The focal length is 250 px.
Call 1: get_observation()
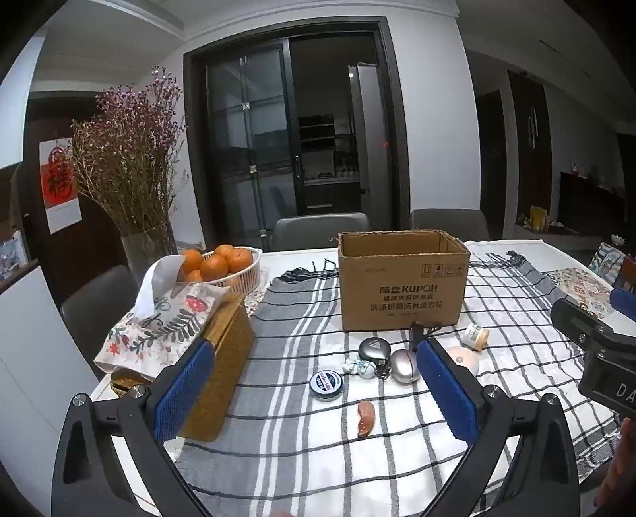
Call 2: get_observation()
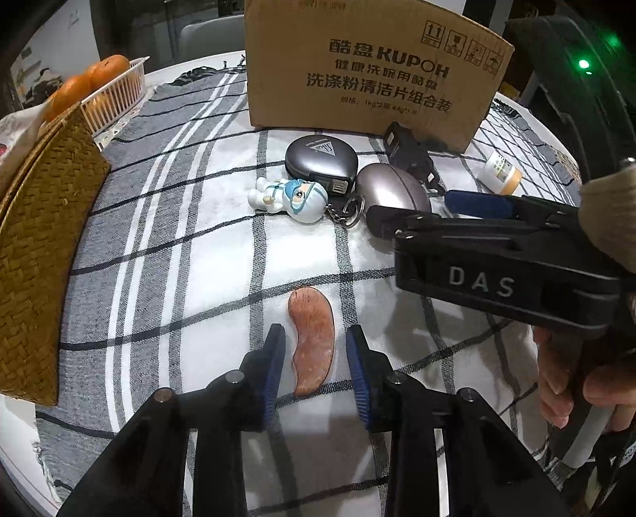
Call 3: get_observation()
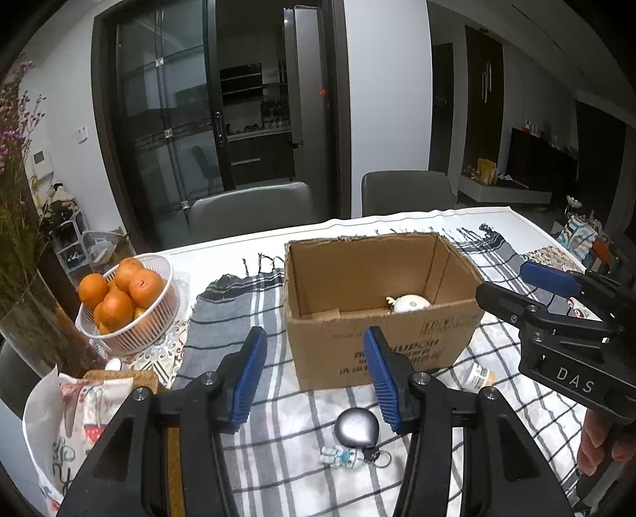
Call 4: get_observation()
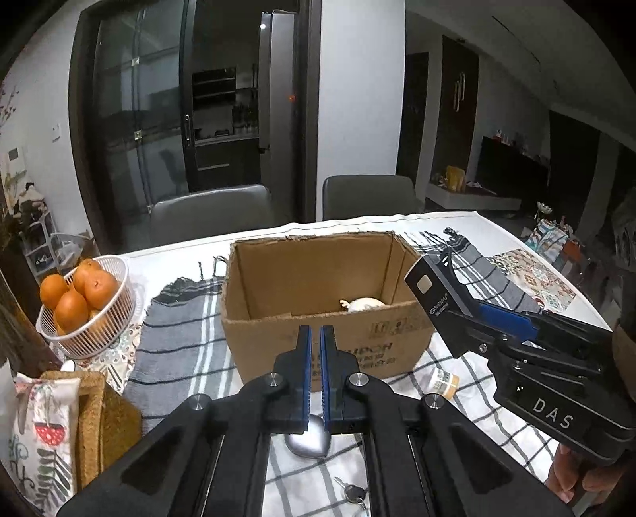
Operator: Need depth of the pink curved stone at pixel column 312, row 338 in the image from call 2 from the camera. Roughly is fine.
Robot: about 12 cm
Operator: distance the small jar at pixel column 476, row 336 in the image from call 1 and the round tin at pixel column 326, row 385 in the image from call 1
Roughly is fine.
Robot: about 26 cm
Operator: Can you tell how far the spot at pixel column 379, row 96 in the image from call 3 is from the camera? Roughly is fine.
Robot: about 115 cm
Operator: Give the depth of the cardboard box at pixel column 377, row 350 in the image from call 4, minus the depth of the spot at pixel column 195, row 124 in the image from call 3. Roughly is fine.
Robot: -88 cm
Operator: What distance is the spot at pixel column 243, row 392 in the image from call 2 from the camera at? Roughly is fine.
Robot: about 7 cm
